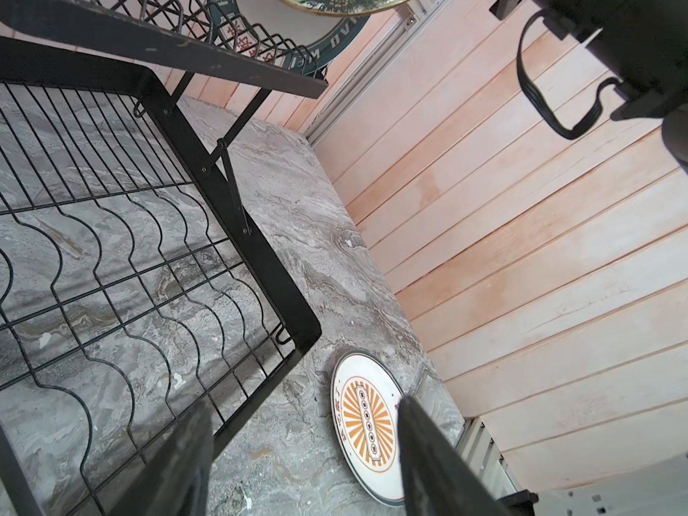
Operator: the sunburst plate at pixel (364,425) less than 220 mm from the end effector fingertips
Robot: No.
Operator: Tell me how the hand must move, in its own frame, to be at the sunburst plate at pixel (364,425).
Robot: Right: 87 mm, down: 348 mm and forward: 235 mm.
